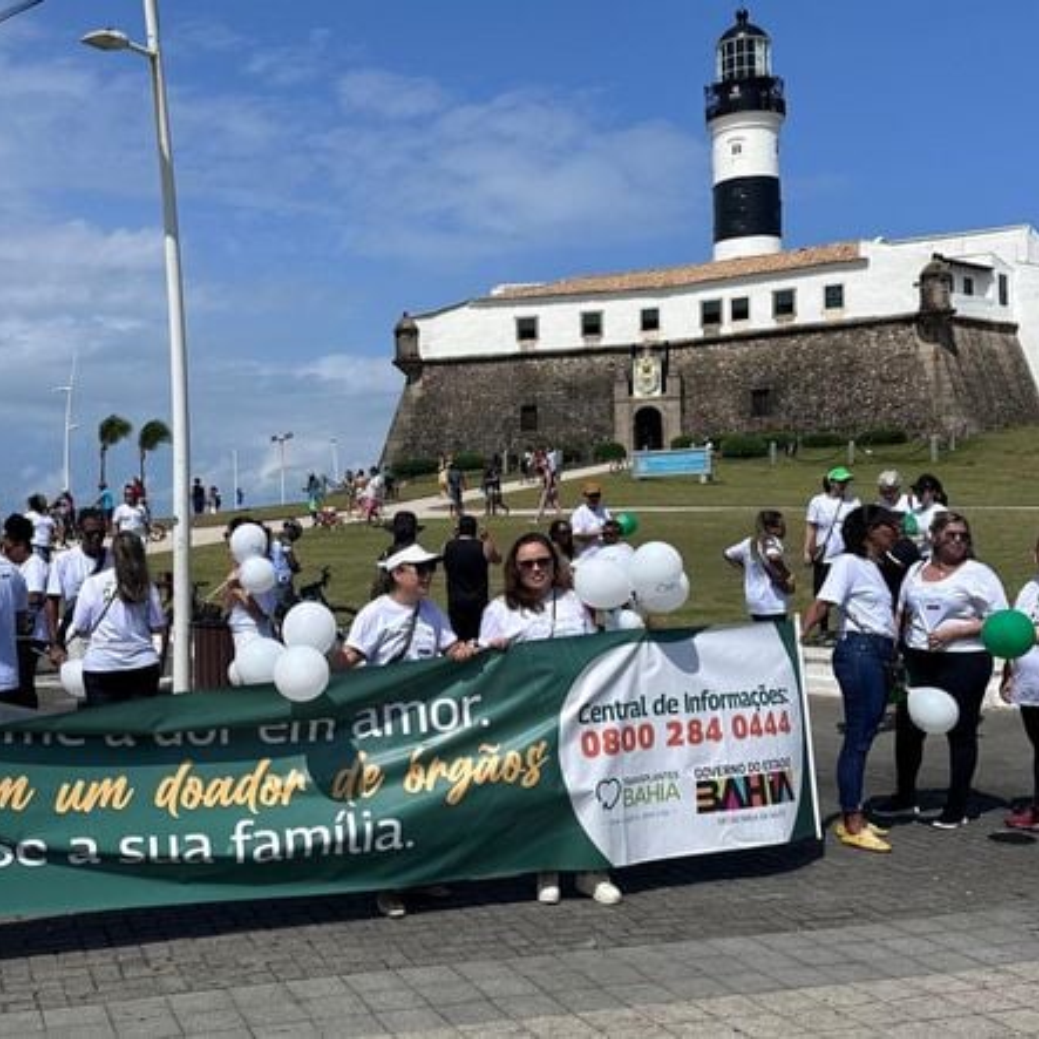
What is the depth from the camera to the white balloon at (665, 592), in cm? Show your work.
Edges: (637, 606), (689, 588)
Actual size across the view ≈ 29.7 cm
Size in the image = sqrt((689 - 637)^2 + (606 - 588)^2) = 55 px
Focal length ≈ 1320 px
Depth = focal length * actual size / size in the image = 1320 * 29.7 / 55 = 712.8 cm
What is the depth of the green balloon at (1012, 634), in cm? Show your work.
Edges: (981, 635), (1037, 635)
Actual size across the view ≈ 28.4 cm
Size in the image = 1037 - 981 = 56 px
Depth = focal length * actual size / size in the image = 1320 * 28.4 / 56 = 669.4 cm
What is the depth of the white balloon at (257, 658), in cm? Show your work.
Edges: (235, 653), (283, 653)
Actual size across the view ≈ 22.9 cm
Size in the image = 283 - 235 = 48 px
Depth = focal length * actual size / size in the image = 1320 * 22.9 / 48 = 629.7 cm
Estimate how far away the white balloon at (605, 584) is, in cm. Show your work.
Edges: (572, 584), (630, 584)
Actual size across the view ≈ 28.5 cm
Size in the image = 630 - 572 = 58 px
Depth = focal length * actual size / size in the image = 1320 * 28.5 / 58 = 648.6 cm
